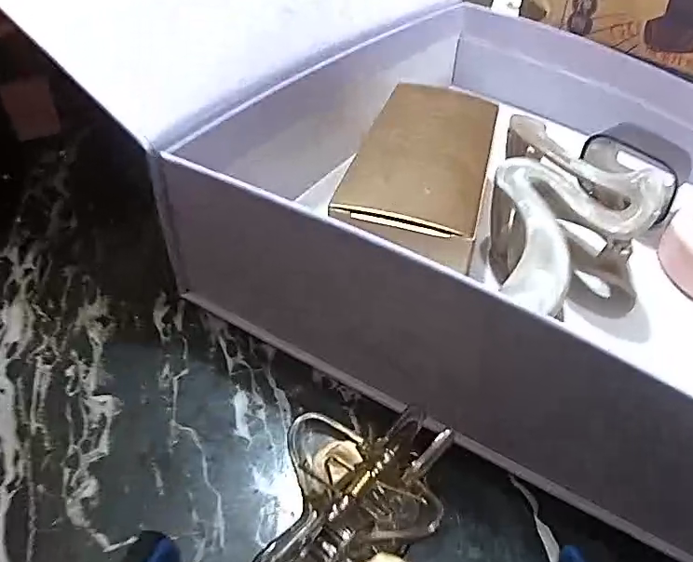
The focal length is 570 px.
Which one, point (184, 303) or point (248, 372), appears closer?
point (248, 372)

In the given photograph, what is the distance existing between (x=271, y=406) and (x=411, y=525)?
0.060m

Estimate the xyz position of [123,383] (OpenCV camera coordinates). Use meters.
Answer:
(-0.071, 0.030, 0.169)

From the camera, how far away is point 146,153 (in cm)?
15.7

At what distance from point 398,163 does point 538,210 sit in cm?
4.8

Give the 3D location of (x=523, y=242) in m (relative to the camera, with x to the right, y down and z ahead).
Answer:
(0.054, -0.013, 0.169)

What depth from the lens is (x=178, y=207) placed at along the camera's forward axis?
6.54 inches

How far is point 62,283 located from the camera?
0.660ft

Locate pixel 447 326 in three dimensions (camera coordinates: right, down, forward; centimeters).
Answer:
(2.4, 1.0, 13.3)

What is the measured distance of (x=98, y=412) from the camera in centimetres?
16.0

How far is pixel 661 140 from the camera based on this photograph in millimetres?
233

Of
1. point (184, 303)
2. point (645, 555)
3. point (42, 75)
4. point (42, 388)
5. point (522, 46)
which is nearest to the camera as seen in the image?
point (645, 555)

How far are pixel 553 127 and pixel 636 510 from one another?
0.745ft

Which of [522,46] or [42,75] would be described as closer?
[42,75]

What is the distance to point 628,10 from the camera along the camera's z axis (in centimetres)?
26.6

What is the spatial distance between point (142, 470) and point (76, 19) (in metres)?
0.148

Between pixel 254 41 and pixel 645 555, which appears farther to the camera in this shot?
pixel 254 41

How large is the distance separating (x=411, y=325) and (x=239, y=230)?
5.4cm

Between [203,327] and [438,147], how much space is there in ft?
0.331

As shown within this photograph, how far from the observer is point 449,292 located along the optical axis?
0.127 m

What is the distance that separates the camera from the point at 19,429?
0.506 feet

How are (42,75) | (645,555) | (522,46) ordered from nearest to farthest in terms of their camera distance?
(645,555), (42,75), (522,46)

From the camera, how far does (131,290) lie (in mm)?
199
